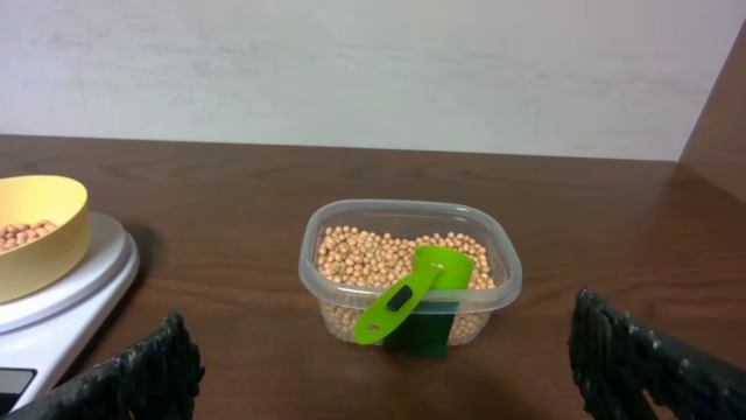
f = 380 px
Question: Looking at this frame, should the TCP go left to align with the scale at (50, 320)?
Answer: yes

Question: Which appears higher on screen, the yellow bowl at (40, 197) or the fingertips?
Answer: the yellow bowl at (40, 197)

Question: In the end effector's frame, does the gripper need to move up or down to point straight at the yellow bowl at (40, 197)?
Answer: down

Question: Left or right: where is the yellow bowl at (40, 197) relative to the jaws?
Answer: left

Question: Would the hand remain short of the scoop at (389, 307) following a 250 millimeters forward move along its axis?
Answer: no

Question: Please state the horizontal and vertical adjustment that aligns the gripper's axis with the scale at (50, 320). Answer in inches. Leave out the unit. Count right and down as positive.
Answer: [-9.1, +4.5]

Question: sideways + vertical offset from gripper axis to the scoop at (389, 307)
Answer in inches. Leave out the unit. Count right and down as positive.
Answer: [+0.4, +2.7]

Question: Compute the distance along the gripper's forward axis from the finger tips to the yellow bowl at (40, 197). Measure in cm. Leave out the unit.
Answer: 22.1

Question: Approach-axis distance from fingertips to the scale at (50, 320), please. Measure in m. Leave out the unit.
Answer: 0.138

